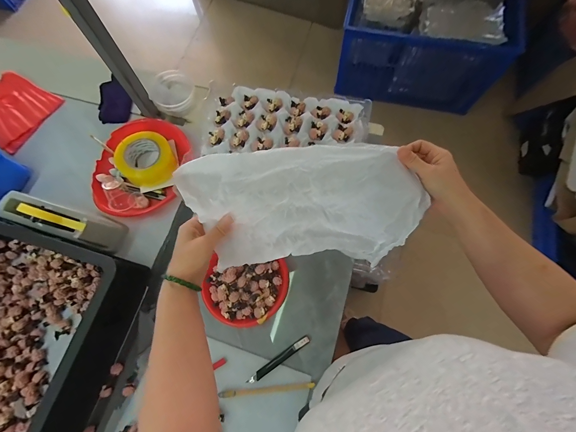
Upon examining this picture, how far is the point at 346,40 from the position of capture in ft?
4.486

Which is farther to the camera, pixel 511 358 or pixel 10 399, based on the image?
pixel 10 399

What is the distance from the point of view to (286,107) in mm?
530

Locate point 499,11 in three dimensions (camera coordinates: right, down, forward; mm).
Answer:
(1017, -981, 1212)

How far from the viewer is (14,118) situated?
27.31 inches

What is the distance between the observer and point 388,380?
23.6 cm

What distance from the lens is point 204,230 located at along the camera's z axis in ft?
1.192

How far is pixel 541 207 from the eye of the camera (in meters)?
1.214

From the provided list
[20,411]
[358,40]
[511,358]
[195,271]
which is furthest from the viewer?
[358,40]

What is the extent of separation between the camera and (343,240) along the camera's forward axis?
415 mm

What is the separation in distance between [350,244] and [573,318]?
0.879ft

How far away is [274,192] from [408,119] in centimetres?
169.1

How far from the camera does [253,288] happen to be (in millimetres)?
514

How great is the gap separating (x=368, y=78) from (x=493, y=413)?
5.651 ft

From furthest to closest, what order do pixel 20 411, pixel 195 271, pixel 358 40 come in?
pixel 358 40, pixel 20 411, pixel 195 271

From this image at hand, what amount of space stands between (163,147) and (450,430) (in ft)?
2.210

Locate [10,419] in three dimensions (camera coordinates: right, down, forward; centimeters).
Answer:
(-52.1, 38.2, 47.3)

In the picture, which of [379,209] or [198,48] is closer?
[379,209]

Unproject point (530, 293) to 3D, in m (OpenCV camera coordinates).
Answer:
(0.303, 0.097, 0.315)

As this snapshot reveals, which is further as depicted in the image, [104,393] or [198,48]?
[198,48]

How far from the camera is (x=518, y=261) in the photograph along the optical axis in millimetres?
319

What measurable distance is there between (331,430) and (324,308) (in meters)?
0.320

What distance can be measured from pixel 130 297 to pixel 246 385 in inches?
14.43
